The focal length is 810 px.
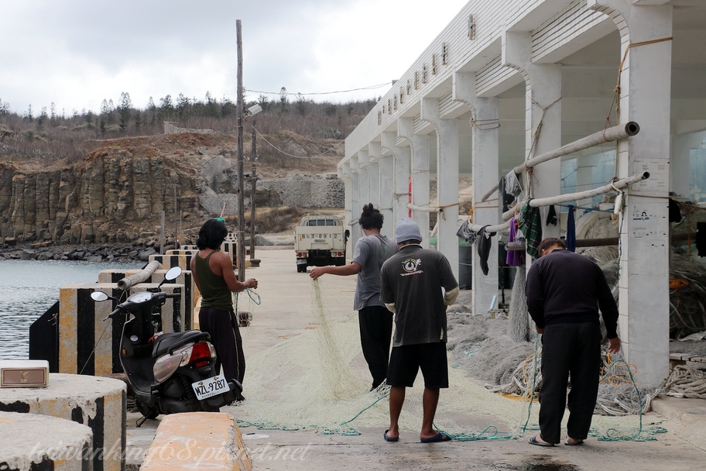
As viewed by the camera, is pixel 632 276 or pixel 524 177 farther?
pixel 524 177

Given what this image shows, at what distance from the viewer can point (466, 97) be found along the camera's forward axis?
1476 cm

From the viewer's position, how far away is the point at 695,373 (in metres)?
7.90

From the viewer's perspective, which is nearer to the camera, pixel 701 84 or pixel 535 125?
pixel 535 125

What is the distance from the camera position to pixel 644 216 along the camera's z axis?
797cm

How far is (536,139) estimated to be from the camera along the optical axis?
1129cm

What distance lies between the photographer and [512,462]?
5504 mm

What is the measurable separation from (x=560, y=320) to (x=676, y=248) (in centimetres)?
835

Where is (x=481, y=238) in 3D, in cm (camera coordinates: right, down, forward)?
(217, 6, 1372)

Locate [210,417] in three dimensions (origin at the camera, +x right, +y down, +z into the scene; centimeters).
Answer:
(-84, 107, 475)

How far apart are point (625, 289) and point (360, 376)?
9.40ft

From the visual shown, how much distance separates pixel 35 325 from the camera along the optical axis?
24.4 ft

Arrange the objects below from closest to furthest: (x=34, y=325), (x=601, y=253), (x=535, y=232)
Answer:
(x=34, y=325) < (x=535, y=232) < (x=601, y=253)

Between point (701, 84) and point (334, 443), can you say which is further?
point (701, 84)

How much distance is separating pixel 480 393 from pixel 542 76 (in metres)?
5.59

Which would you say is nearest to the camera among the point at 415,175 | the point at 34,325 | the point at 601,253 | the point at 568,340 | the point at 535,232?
the point at 568,340

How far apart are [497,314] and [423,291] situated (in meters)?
8.11

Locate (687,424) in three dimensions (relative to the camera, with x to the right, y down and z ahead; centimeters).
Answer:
(274, 154, 663)

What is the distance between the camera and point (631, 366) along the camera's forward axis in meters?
7.89

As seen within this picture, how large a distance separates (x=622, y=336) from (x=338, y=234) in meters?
26.0

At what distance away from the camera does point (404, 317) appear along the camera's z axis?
6.23 m

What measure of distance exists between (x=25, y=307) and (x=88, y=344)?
61.1ft

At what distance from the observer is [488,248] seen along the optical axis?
45.1 ft
